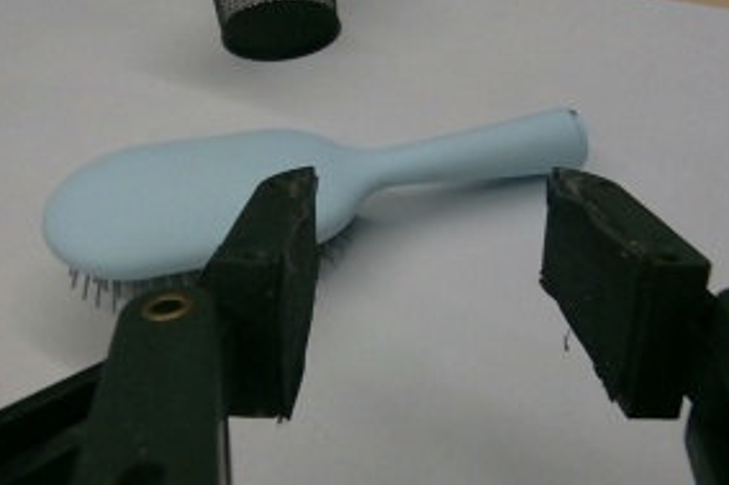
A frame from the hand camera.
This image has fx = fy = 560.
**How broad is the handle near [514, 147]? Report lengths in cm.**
2.1

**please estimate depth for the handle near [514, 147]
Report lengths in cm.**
24.3

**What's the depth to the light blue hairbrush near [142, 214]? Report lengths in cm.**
19.6

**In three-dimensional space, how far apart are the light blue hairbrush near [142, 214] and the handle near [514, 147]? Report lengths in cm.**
15.2

